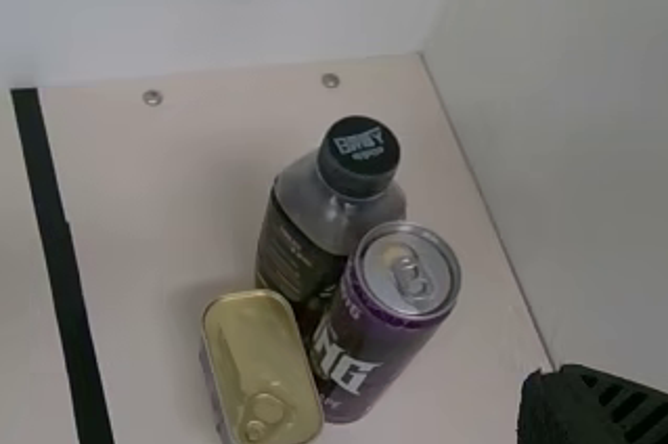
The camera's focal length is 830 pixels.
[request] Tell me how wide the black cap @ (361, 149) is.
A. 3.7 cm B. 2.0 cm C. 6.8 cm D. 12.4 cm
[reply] A. 3.7 cm
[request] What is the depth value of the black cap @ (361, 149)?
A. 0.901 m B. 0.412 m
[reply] B. 0.412 m
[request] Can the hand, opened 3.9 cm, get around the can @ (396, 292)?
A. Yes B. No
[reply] B. No
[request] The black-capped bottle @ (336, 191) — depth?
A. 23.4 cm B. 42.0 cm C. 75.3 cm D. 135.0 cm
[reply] B. 42.0 cm
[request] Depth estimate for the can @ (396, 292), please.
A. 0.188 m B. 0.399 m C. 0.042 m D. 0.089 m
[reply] B. 0.399 m
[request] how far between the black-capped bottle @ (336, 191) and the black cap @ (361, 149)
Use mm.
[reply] 24 mm
